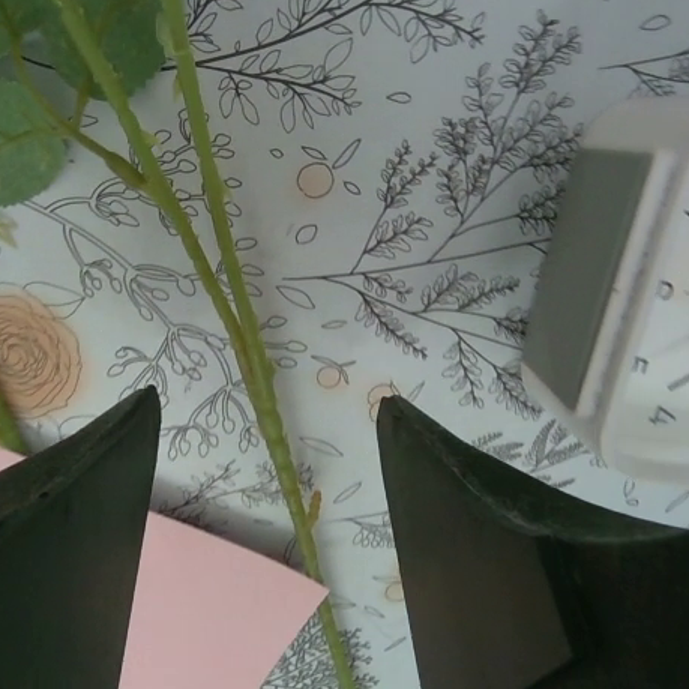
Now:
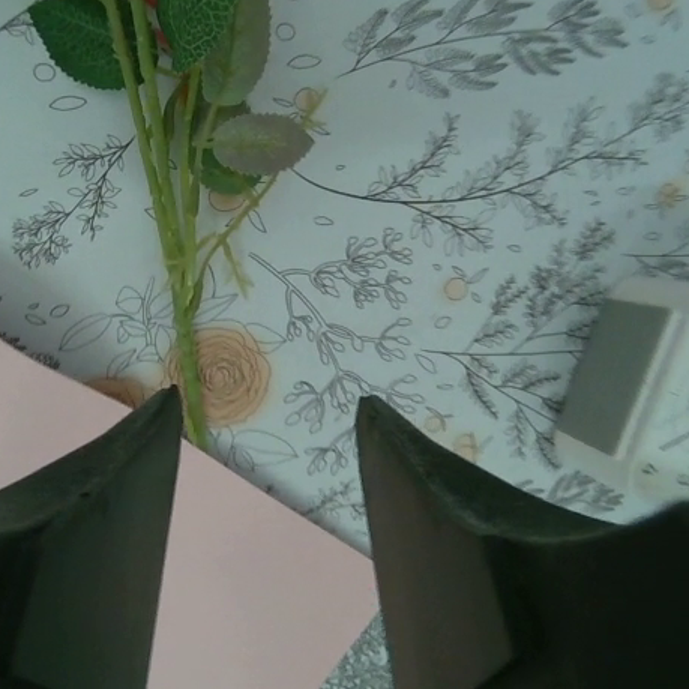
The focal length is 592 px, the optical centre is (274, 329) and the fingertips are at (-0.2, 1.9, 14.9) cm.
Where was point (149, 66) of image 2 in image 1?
out of view
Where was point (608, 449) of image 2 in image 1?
[571, 397]
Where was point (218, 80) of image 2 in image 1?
out of view
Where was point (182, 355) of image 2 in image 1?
out of view
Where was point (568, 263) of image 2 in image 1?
[501, 103]
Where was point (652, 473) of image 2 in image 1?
[666, 421]
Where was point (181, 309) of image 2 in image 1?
out of view
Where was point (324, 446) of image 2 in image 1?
[182, 424]
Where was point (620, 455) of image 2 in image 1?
[584, 408]
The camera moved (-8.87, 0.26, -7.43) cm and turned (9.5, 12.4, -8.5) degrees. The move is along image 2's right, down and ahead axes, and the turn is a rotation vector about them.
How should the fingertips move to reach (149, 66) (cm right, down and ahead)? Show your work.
Match in image 1: out of view, so can't triangulate
Estimated depth: about 17.9 cm
Right of the camera = (x - centre x) * depth / focal length = (149 - 274) * 17.9 / 592 = -3.8 cm
Down from the camera = (y - centre y) * depth / focal length = (66 - 329) * 17.9 / 592 = -8.0 cm
Offset = (right, down, depth) - fingertips = (-3.8, -8.0, 17.9) - (-0.2, 1.9, 14.9) = (-3.6, -9.9, 3.0) cm
Between the fingers? no
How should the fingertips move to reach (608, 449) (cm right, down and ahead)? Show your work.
Match in image 1: (571, 397)
Lens distortion: small
With the camera's turn undone = (571, 397) rotated by (-9.5, -12.4, 8.5) degrees = (413, 523)
Disparity in x = 413 - 608 = -195 px
Pixels from centre = 413 - 274 = 139 px
Depth = (focal length * move right - pixels from centre * move ahead) / disparity = (592 * (-8.87) - 139 * (-7.43)) / (-195) = (-5251.04 - (-1032.77)) / (-195) = -4218.27 / (-195) = 21.6 cm
Right of the camera = (x - centre x) * depth / focal length = (608 - 274) * 21.6 / 592 = 12.2 cm
Down from the camera = (y - centre y) * depth / focal length = (449 - 329) * 21.6 / 592 = 4.4 cm
Offset = (right, down, depth) - fingertips = (12.2, 4.4, 21.6) - (-0.2, 1.9, 14.9) = (12.4, 2.5, 6.7) cm
Between the fingers? no
